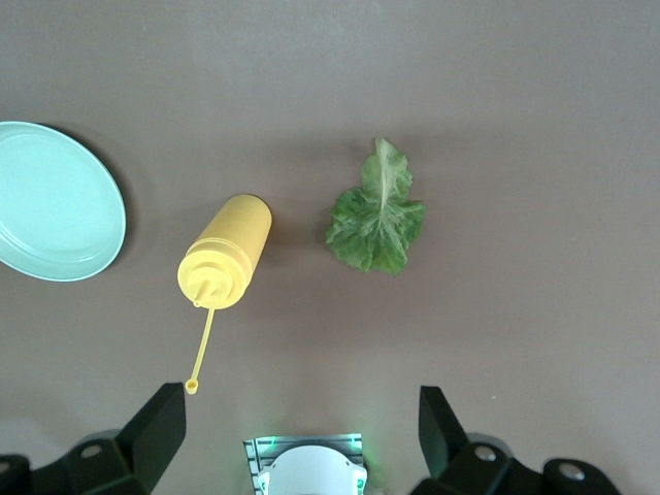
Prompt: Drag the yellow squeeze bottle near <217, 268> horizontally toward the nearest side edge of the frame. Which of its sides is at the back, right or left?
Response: Right.

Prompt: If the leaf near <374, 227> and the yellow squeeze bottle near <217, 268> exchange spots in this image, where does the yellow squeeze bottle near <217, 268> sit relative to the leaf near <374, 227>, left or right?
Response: Right.

